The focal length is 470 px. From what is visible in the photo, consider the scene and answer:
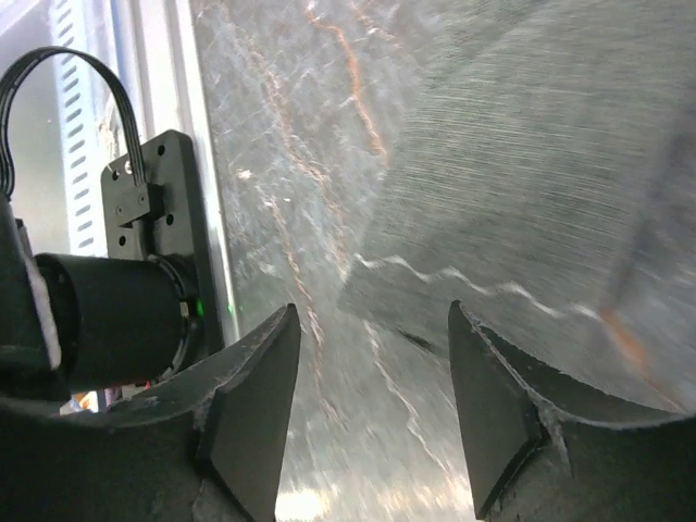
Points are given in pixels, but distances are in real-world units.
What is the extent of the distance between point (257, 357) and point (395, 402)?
0.349 ft

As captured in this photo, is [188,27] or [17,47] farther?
[17,47]

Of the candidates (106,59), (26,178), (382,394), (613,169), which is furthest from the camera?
(26,178)

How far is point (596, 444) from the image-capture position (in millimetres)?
49

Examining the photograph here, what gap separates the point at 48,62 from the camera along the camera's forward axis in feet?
1.127

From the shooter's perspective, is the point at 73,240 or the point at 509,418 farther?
the point at 73,240

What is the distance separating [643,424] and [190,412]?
0.058 meters

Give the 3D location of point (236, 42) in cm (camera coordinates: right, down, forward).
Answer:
(-5.9, -11.6, 25.4)

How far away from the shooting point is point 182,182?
0.835ft

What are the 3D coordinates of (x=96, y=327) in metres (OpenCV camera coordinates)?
(-0.103, 0.028, 0.199)

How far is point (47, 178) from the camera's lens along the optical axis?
334mm

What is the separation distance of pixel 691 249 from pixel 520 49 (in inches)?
3.56

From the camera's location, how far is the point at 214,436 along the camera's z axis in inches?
2.96

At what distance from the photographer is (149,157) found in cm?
26.9

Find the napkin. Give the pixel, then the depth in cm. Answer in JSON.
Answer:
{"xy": [573, 164], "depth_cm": 15.6}

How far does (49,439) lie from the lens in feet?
0.142

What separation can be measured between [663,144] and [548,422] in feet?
0.427

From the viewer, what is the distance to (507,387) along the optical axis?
0.083 m
